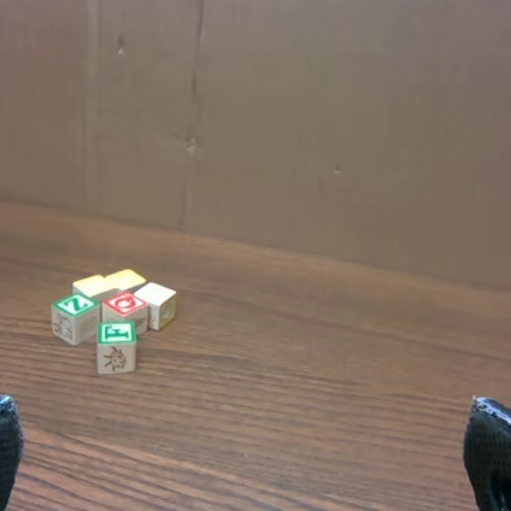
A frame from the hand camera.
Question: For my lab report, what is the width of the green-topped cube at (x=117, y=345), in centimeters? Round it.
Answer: About 3cm across.

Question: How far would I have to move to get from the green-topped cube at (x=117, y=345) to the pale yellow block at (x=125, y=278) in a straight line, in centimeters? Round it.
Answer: Somewhere around 11cm.

